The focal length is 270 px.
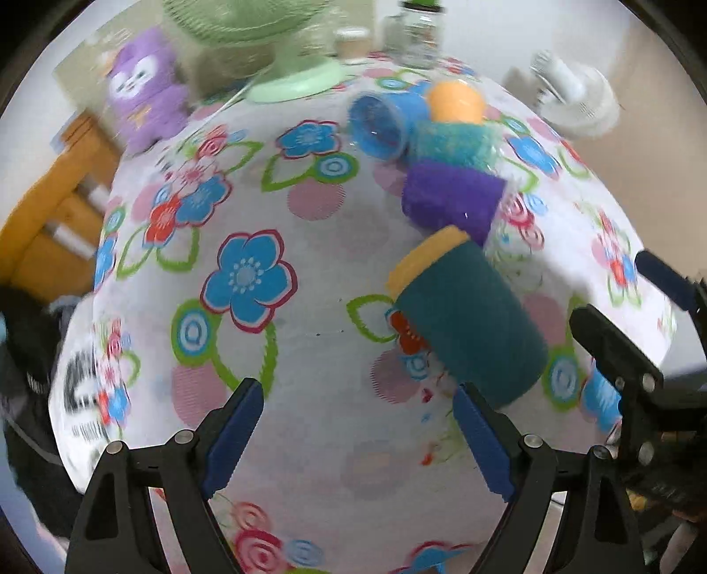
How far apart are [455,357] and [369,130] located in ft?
0.792

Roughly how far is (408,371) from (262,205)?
0.197 m

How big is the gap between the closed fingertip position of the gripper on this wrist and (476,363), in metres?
0.070

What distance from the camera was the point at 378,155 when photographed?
250 mm

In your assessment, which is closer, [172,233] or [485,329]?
[485,329]

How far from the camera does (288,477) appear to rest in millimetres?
164

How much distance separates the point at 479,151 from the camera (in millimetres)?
178

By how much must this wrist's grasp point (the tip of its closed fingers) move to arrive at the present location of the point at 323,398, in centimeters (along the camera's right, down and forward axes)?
(-2.3, 2.9, 5.2)

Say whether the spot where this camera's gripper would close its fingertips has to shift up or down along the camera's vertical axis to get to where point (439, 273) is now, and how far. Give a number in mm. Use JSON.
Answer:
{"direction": "up", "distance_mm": 53}

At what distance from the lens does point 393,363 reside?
0.617ft

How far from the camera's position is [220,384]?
186mm

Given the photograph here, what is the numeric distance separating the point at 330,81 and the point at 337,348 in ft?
1.294

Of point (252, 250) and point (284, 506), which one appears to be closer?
point (284, 506)

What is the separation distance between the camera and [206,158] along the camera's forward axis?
0.890 ft

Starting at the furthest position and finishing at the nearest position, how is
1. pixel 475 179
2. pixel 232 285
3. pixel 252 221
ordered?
pixel 252 221
pixel 232 285
pixel 475 179

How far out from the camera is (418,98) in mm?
218

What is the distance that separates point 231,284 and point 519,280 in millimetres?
246

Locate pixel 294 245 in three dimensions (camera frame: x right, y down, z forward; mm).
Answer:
(-52, -52, 221)

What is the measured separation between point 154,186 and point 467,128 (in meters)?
0.376

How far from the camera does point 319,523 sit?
151 mm

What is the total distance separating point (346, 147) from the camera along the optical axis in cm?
25.9

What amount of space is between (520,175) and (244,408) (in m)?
0.337

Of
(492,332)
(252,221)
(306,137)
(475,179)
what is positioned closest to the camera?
(492,332)

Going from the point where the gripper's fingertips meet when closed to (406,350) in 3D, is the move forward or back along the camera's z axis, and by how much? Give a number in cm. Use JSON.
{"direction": "forward", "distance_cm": 6.0}

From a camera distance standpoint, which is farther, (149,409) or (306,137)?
(306,137)

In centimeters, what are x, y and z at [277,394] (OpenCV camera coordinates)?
(-5.6, 6.3, 18.4)

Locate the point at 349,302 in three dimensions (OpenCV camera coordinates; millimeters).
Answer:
(-5, -3, 203)
